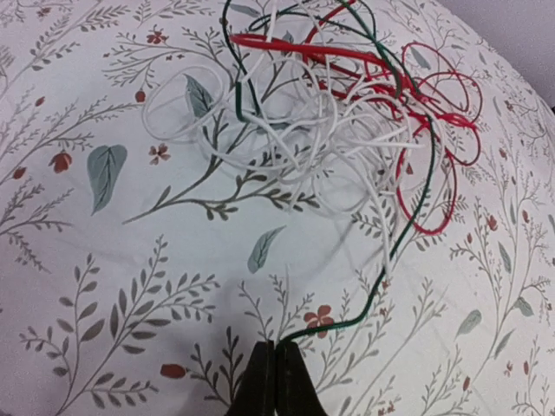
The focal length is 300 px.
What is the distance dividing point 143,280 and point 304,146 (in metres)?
0.10

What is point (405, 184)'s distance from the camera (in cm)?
15.5

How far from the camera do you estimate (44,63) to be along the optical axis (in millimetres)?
129

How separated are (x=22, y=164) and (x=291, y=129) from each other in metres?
0.14

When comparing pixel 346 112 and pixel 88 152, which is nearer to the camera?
pixel 88 152

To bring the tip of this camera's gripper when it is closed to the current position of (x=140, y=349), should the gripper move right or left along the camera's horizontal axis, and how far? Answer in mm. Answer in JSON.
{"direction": "left", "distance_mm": 52}

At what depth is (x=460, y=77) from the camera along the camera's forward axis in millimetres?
227

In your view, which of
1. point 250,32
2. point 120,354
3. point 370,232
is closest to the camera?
point 120,354

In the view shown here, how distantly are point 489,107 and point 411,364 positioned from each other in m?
0.24

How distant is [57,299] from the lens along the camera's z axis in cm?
9.3

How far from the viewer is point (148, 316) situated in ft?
0.33

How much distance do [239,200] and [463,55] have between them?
0.30m

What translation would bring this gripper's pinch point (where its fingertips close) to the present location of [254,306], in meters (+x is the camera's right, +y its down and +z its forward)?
(-0.008, -0.011, 0.019)

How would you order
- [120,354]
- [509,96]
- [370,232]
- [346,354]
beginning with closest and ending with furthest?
[120,354]
[346,354]
[370,232]
[509,96]

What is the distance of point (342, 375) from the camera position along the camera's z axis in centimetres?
10.9

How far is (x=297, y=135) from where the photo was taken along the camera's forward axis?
0.487 feet

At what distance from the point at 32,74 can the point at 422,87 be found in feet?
0.89

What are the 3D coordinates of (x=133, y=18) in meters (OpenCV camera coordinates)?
(-0.096, -0.125, 0.157)

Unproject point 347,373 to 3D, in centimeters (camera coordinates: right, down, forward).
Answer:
(3.1, 7.3, 11.0)

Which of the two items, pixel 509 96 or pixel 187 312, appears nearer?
pixel 187 312

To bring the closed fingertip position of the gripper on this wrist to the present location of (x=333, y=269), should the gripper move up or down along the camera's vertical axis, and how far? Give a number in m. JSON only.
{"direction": "up", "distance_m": 0.023}

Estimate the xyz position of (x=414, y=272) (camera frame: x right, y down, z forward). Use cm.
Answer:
(7.0, 3.5, 13.5)

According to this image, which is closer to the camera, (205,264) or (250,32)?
(205,264)

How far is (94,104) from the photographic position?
12.8cm

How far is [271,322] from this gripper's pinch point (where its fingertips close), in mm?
19

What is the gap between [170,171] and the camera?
0.12 m

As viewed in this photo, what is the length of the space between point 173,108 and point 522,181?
27.5 centimetres
